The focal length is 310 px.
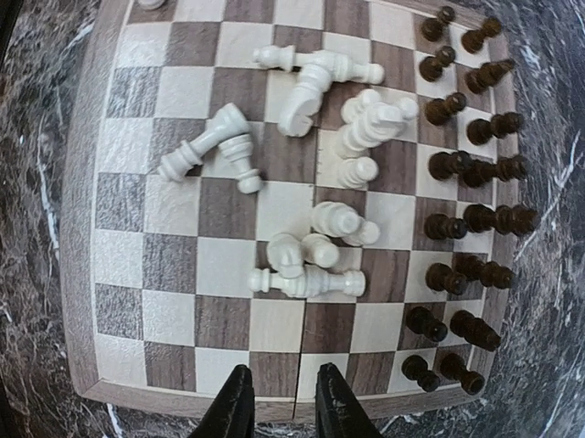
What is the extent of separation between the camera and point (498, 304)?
174mm

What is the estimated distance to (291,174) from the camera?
0.159 meters

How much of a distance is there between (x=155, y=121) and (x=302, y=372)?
16.0 centimetres

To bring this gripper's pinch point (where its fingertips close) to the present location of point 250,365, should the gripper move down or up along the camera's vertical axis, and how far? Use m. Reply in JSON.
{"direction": "down", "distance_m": 0.029}

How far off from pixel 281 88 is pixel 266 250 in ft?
0.281

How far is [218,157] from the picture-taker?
0.155 meters

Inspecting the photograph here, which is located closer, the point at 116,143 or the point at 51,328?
the point at 116,143

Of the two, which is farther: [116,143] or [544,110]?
[544,110]

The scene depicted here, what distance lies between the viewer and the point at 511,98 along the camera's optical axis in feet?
0.560

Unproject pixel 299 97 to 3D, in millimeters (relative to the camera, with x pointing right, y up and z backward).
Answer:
(7, 59, -142)

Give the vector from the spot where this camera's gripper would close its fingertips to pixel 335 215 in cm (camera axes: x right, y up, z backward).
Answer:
(2.0, 5.4, -3.1)

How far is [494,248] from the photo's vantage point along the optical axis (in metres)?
0.172

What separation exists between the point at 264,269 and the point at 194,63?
0.117 m

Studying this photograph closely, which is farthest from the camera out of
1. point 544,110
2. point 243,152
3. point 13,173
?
point 544,110

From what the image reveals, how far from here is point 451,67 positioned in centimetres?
16.6

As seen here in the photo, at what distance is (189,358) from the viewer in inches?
6.19

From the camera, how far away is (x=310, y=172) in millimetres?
160

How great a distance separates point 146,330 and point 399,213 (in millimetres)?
154

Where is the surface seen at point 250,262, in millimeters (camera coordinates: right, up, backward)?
(-17, -22, -159)

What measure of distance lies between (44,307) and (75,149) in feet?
0.380

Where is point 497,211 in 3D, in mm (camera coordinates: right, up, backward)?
(112, 5, -138)

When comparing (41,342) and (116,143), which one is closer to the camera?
(116,143)

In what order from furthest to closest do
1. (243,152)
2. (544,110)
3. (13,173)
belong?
(544,110) > (13,173) > (243,152)

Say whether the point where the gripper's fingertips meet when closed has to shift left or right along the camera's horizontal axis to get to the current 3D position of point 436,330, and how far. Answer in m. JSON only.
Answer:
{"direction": "right", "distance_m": 0.078}

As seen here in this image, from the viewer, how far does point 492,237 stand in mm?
172

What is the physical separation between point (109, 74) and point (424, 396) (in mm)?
280

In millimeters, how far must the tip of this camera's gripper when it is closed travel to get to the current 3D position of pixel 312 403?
93
